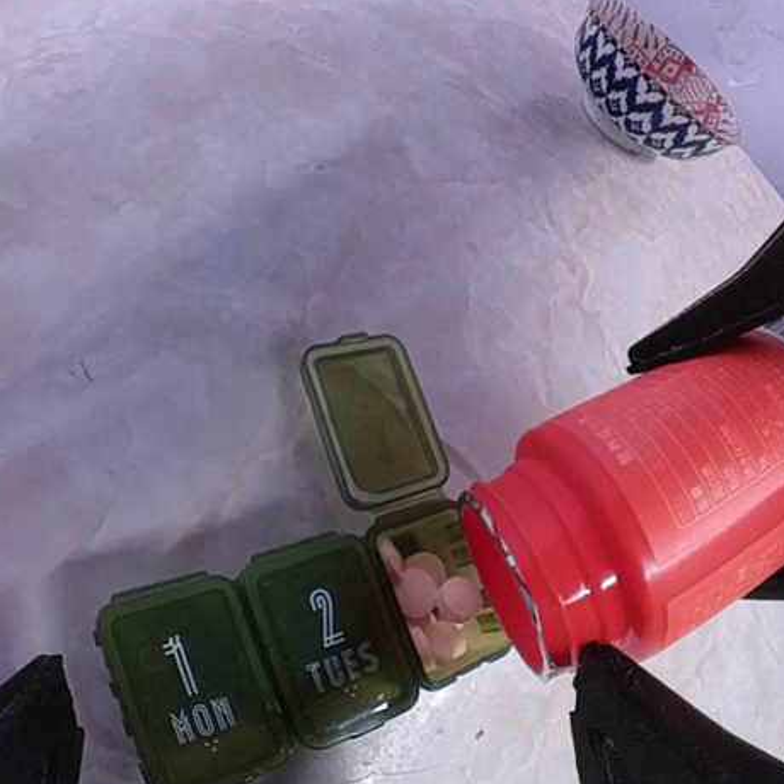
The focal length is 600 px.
**From the wrist camera's view, which side of the red cylindrical bottle near (x=657, y=501) faces toward the gripper: left or right?**
Left.

**Suppose the red cylindrical bottle near (x=657, y=501) were carried across to the other side of the gripper. Would the gripper then be to the right of it, as the camera sees it?**
Yes.

**To grab the patterned bowl near (x=648, y=98), should the gripper move toward the left or right side of the image?**
Right.

**With pixel x increasing to the right, is the image centre's x minus the patterned bowl near (x=648, y=98)'s x-coordinate negative or positive?**
Negative.

